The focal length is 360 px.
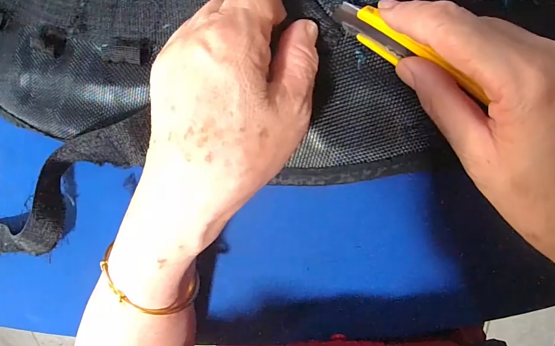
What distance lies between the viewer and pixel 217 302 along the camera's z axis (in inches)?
10.76

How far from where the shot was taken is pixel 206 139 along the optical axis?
0.152 metres

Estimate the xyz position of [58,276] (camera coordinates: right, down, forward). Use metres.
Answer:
(-0.218, 0.099, 0.301)

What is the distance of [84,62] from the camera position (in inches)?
9.10

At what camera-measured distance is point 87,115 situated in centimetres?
23.9

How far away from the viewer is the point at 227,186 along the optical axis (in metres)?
0.156

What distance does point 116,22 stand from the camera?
22.3 cm

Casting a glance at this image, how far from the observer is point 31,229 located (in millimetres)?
233

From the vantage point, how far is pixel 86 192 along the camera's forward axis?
26.6 cm

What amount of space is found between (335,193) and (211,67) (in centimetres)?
12.4

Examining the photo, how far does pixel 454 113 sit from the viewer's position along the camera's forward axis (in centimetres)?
14.8

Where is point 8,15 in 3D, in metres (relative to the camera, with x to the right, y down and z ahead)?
(-0.232, -0.148, 0.230)

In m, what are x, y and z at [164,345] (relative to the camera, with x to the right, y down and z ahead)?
(-0.079, 0.119, 0.222)

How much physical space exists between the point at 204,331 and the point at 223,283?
0.181ft

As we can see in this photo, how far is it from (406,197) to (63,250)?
0.969 ft
